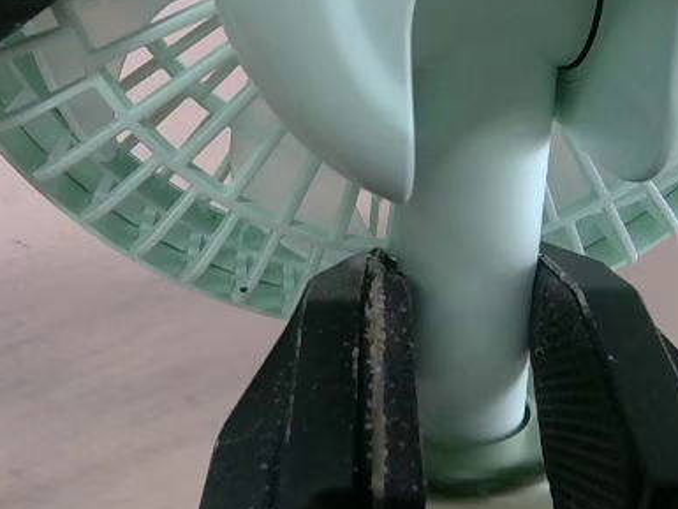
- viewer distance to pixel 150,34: 0.10 metres.
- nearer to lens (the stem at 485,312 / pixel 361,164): Pixel 361,164.
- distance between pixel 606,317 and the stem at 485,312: 0.02 metres.
